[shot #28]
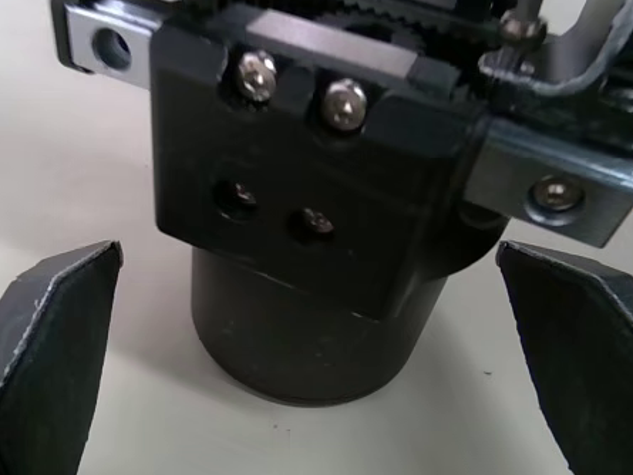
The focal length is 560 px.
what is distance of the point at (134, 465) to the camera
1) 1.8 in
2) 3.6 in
2) 3.6 in
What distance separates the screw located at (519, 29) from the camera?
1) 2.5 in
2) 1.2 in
1) 2.5 in
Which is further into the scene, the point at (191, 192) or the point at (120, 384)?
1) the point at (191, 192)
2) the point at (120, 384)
2) the point at (120, 384)
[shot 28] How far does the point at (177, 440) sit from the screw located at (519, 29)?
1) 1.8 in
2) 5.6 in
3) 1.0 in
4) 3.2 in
4) 3.2 in
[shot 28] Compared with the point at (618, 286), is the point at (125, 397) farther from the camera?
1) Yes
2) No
1) Yes
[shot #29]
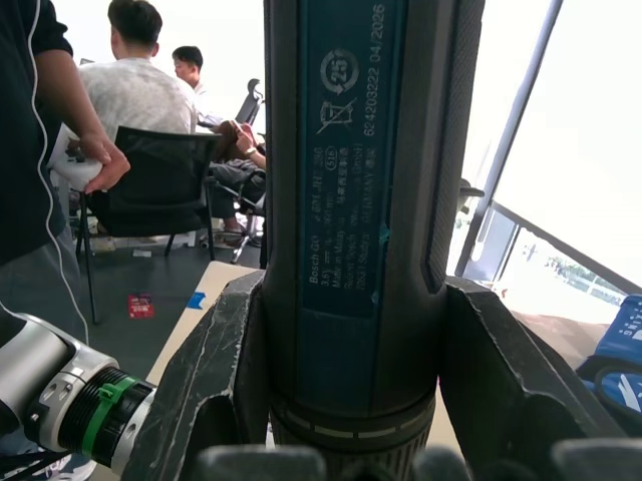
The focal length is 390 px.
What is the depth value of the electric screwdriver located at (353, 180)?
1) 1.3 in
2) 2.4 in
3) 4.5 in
2) 2.4 in
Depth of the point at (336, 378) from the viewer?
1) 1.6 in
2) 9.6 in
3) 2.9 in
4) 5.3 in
3) 2.9 in
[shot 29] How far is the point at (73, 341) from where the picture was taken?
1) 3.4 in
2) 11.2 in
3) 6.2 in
2) 11.2 in
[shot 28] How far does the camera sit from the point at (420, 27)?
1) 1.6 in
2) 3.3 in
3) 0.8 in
2) 3.3 in
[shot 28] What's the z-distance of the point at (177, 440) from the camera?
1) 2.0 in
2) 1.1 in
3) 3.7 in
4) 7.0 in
3) 3.7 in
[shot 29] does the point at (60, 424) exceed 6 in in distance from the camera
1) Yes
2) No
1) Yes
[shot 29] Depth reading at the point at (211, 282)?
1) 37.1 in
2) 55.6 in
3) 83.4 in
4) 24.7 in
4) 24.7 in
